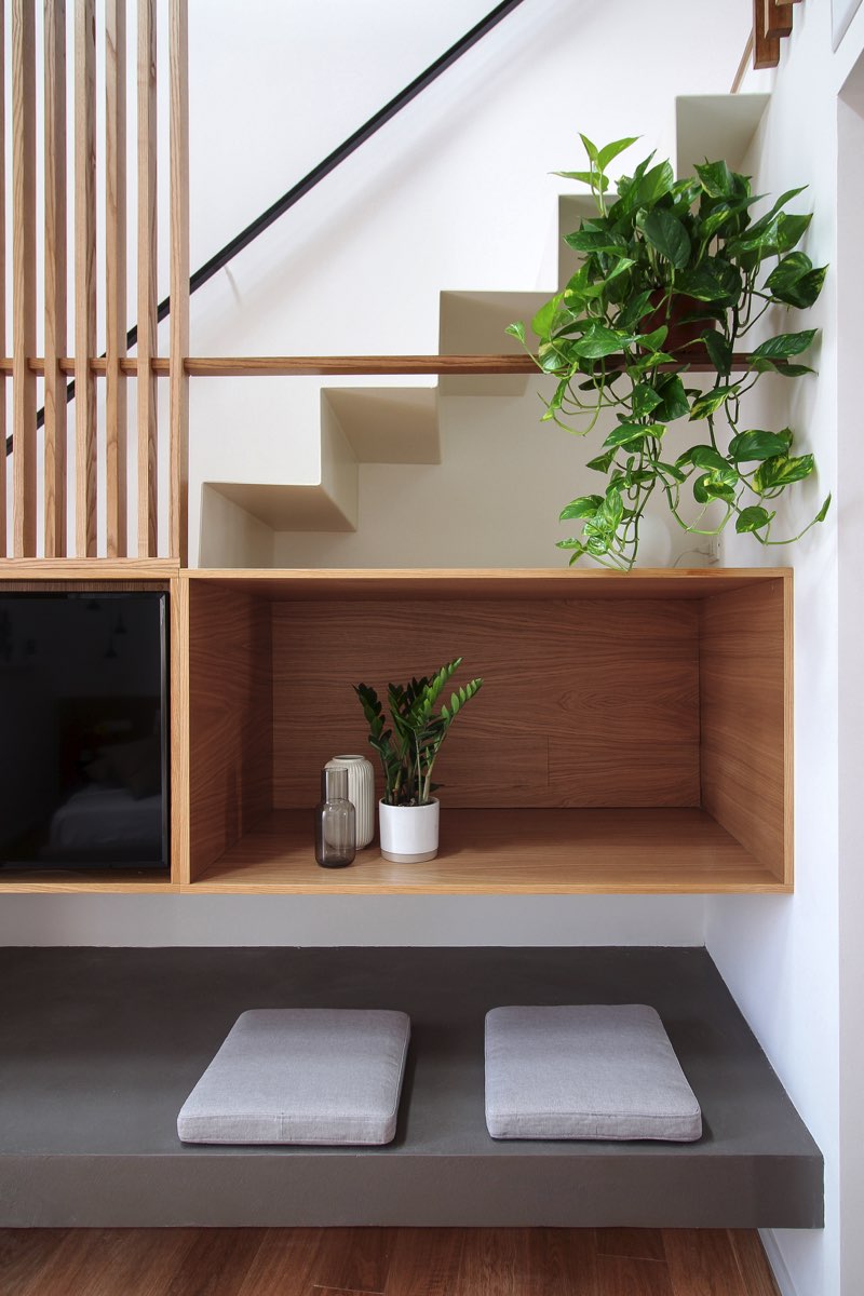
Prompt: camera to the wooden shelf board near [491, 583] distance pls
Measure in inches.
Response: roughly 75.1 in

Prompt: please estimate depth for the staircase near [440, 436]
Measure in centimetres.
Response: roughly 239.4 cm

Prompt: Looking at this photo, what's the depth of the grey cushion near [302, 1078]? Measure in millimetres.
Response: roughly 1840 mm

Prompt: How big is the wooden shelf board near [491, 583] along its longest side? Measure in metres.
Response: roughly 1.088 m

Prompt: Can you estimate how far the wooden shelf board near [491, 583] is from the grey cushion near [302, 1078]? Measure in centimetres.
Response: roughly 94.0 cm

